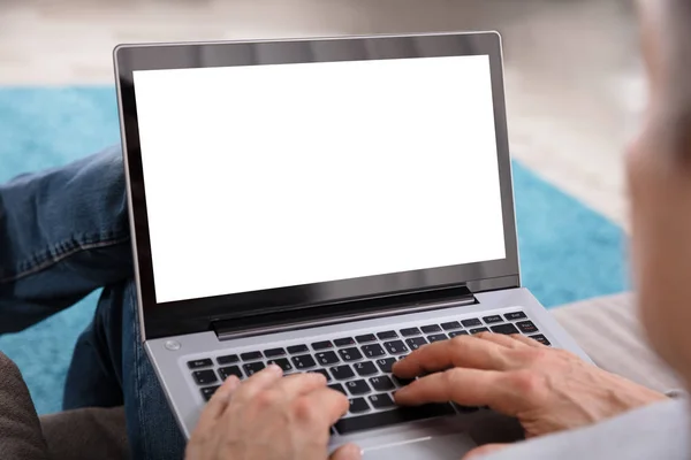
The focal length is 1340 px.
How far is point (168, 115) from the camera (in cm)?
104.7
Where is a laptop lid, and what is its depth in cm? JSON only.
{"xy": [314, 174], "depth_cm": 110.3}
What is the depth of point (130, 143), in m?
1.038
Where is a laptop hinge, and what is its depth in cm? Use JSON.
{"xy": [342, 312], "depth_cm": 109.7}
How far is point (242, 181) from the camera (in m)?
1.077
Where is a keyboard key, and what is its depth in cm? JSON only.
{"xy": [392, 418], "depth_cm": 99.1}
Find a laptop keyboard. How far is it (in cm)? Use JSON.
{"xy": [361, 367], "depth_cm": 103.6}
